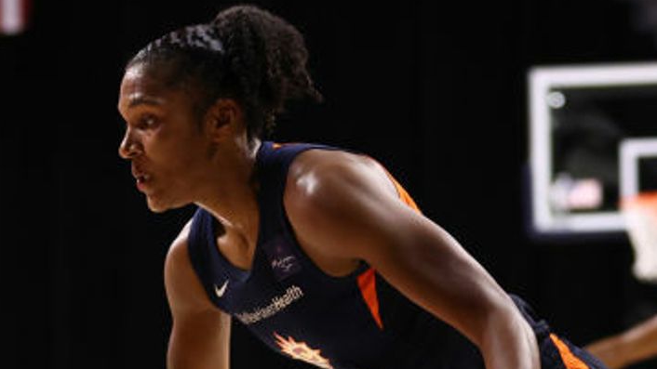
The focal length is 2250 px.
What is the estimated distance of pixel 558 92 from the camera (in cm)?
1108

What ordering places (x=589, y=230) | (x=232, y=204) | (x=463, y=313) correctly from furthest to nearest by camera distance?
1. (x=589, y=230)
2. (x=232, y=204)
3. (x=463, y=313)

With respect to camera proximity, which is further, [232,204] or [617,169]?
[617,169]

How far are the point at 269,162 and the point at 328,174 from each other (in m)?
0.35

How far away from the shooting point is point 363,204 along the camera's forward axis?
338 cm

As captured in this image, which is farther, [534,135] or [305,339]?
[534,135]

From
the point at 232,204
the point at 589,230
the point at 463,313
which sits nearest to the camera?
the point at 463,313

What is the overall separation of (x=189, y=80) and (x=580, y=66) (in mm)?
7439

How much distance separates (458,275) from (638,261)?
779 cm

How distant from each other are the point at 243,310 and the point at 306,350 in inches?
5.3

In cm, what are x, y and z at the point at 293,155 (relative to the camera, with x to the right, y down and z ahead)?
(-6, -5, 378)

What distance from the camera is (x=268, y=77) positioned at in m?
3.92

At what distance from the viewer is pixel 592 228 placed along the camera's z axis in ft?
36.1

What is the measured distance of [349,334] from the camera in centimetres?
380

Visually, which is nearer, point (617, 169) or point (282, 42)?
point (282, 42)

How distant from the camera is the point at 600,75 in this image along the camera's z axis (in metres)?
11.1

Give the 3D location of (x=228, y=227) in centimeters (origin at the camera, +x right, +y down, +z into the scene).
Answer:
(-18, 8, 402)

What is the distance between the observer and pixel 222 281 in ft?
13.2

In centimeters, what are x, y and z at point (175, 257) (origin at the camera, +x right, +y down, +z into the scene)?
(-29, 14, 425)

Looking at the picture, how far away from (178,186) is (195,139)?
9cm

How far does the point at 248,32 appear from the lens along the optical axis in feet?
12.8

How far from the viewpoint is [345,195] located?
340 cm

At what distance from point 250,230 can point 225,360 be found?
69cm
